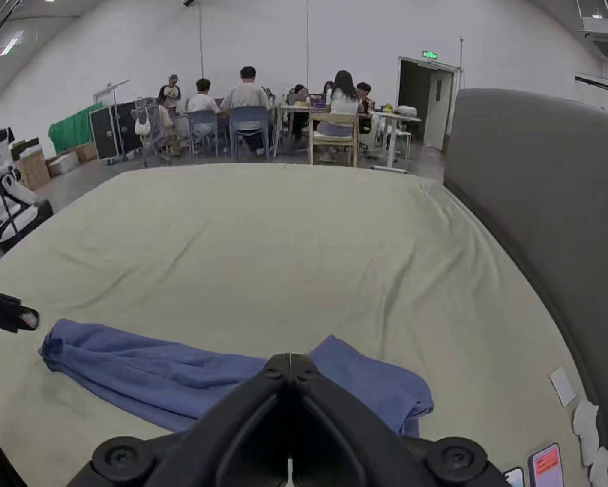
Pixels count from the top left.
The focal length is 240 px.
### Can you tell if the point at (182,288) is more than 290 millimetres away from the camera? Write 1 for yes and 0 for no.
1

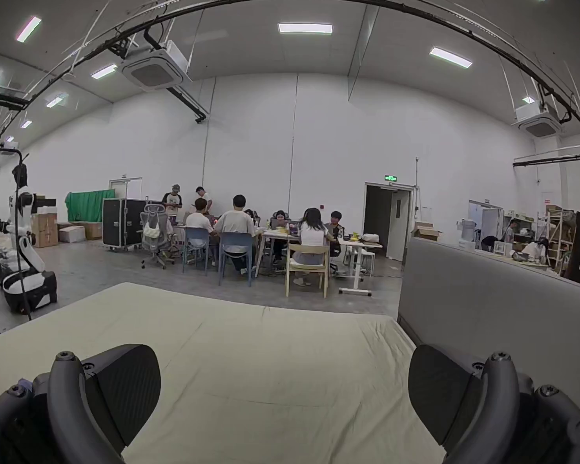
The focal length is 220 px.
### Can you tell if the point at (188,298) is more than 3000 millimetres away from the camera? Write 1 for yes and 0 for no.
0

